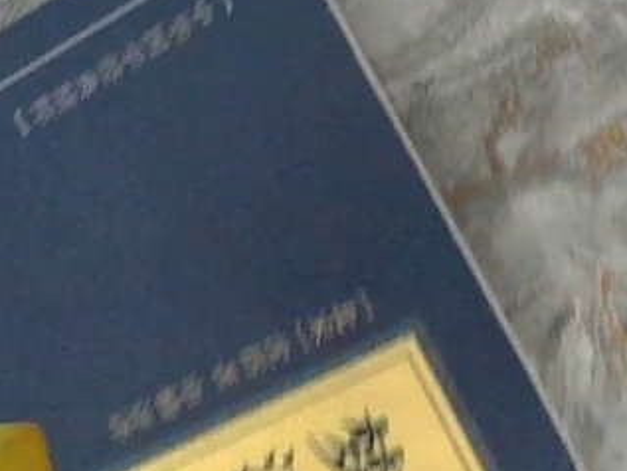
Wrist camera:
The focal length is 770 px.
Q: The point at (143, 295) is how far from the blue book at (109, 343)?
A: ~0.5 in
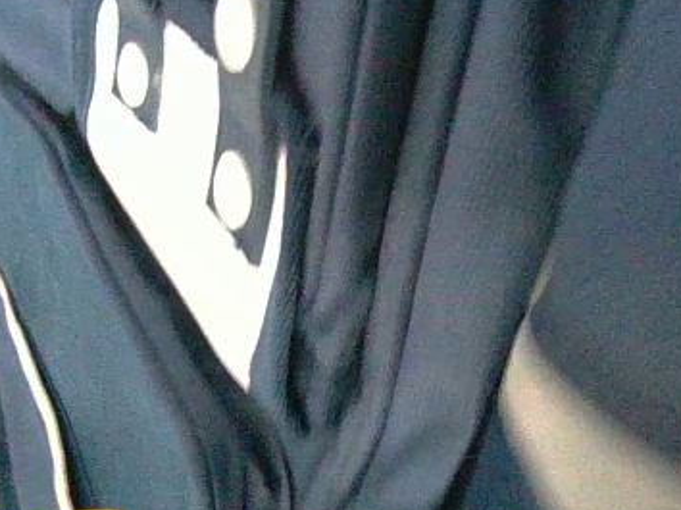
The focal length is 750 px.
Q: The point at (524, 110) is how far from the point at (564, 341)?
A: ~1.1 in
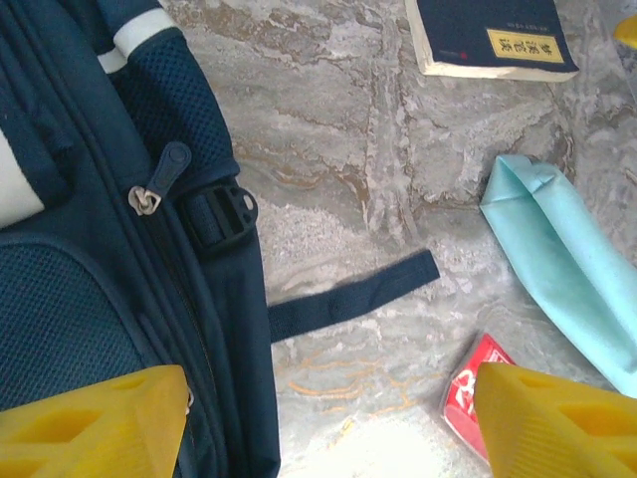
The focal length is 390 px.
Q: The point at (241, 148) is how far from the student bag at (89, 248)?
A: ~5.0 in
